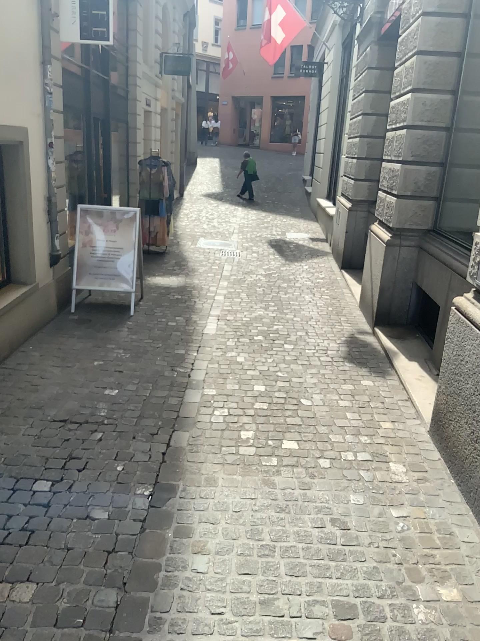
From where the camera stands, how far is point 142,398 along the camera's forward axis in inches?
148

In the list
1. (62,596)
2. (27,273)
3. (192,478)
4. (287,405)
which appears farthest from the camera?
(27,273)

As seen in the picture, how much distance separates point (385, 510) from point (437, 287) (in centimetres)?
255

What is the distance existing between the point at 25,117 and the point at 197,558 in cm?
390

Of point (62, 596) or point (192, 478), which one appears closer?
point (62, 596)

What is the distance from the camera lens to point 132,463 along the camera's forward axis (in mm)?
2953

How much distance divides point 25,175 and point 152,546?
3.43 metres

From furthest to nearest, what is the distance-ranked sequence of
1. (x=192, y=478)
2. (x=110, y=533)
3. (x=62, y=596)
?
(x=192, y=478)
(x=110, y=533)
(x=62, y=596)

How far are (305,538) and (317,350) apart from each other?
2622 millimetres

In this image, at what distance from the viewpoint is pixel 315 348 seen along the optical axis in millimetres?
4965

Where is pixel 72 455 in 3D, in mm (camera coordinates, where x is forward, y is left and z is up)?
(2988, 933, -796)

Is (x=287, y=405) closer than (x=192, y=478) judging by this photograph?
No

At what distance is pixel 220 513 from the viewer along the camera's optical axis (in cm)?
257

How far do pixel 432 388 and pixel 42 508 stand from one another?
2.85 metres

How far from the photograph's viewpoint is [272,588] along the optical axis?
212 centimetres

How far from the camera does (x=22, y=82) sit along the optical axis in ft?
14.6

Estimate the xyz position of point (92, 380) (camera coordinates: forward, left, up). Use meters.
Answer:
(3.98, 1.09, -0.50)

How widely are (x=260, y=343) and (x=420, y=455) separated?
2.06 metres

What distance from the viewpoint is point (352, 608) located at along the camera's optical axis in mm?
2041

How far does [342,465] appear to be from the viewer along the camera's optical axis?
9.92 ft

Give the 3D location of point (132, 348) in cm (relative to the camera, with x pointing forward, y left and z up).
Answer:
(464, 93, -30)

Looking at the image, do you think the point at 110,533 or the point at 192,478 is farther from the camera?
the point at 192,478

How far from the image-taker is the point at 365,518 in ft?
8.44
